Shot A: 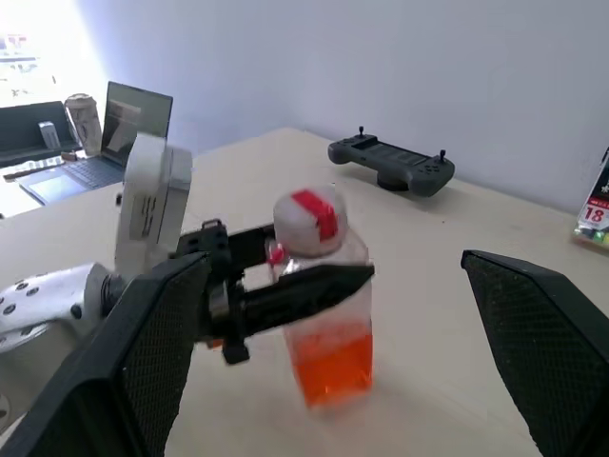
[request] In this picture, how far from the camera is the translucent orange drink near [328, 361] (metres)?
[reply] about 0.243 m
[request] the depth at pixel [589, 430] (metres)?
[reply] about 0.063 m
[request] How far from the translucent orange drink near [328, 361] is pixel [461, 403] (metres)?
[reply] about 0.127 m
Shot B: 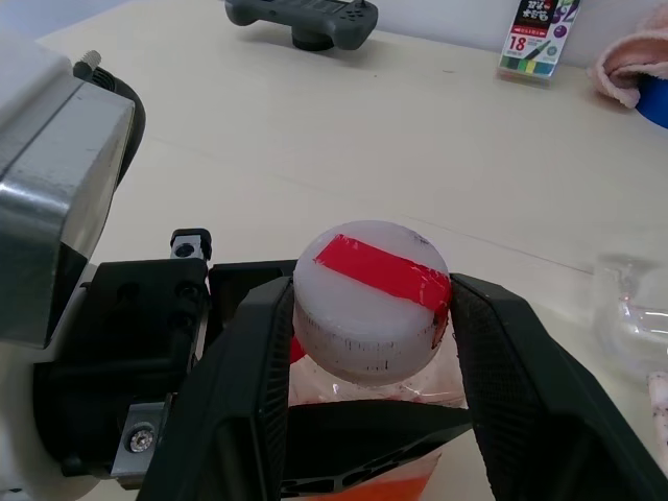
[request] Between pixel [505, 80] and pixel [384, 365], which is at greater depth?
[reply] pixel [505, 80]
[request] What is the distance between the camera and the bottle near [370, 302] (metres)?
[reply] about 0.093 m
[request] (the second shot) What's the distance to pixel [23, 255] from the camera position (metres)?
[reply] about 0.061 m
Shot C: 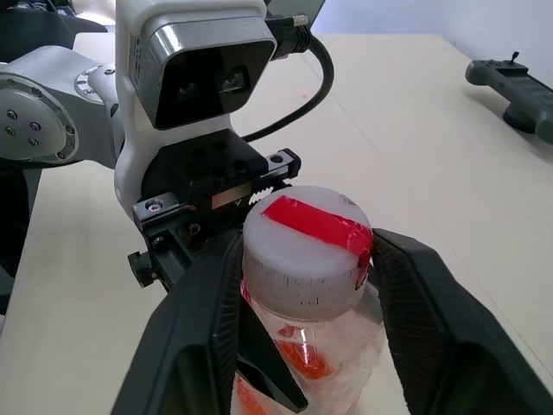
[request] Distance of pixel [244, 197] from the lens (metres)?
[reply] about 0.148 m
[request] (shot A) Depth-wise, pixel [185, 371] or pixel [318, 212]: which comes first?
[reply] pixel [185, 371]
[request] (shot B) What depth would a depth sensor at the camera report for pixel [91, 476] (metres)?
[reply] about 0.107 m
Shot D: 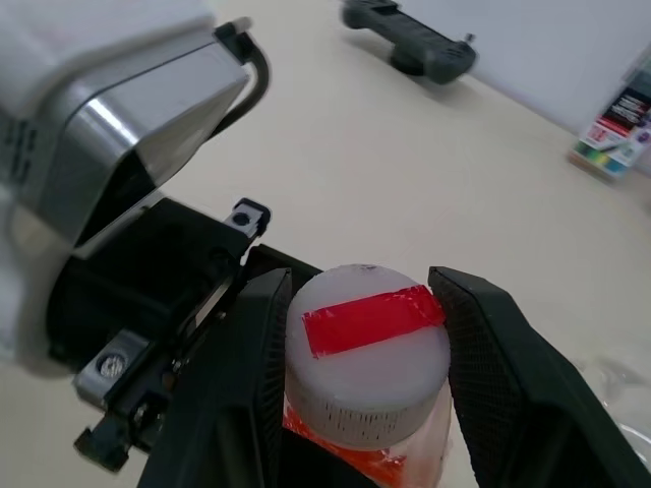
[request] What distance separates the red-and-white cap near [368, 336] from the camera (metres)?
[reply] about 0.085 m
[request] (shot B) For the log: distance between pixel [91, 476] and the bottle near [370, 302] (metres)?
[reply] about 0.087 m
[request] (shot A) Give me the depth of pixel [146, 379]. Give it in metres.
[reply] about 0.065 m
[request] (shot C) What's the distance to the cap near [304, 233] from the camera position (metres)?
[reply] about 0.097 m
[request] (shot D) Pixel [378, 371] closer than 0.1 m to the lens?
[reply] yes
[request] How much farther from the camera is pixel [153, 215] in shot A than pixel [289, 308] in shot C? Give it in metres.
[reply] 0.080 m
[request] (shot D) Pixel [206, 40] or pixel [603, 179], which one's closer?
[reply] pixel [206, 40]
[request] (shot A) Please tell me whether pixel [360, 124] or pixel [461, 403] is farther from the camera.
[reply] pixel [360, 124]
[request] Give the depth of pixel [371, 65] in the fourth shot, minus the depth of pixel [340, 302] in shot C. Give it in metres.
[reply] 0.486 m
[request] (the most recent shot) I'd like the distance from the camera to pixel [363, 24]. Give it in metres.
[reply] about 0.567 m
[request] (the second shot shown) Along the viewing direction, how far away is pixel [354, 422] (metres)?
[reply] about 0.103 m
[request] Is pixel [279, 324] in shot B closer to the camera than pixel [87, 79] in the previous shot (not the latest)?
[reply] yes
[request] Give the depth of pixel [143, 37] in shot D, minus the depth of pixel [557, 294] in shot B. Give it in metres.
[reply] -0.211 m
